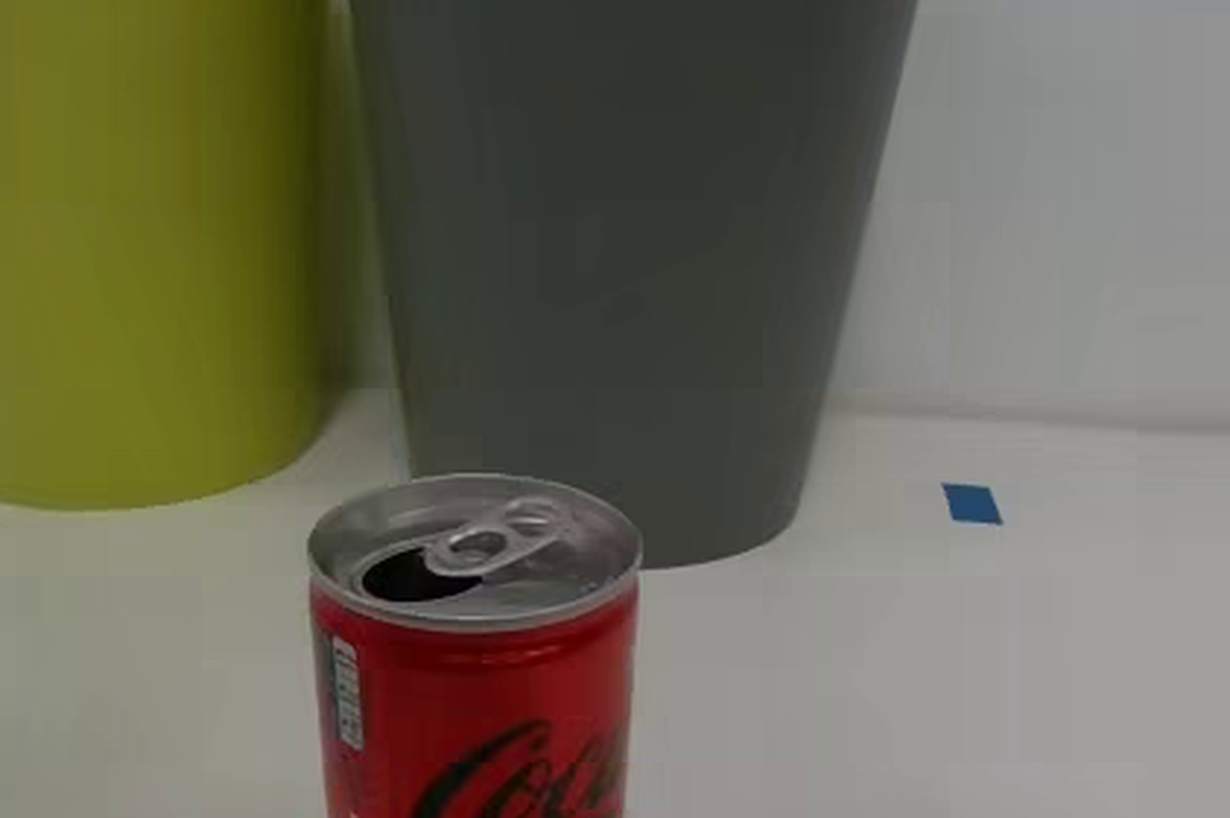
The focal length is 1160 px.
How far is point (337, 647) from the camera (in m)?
0.168
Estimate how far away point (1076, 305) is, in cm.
52.5
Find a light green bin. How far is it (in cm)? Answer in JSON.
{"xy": [77, 130], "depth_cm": 37.4}
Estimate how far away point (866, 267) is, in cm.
53.4
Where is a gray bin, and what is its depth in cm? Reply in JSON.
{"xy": [629, 130], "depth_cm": 32.7}
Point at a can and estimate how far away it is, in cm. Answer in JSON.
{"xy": [477, 676], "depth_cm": 16.1}
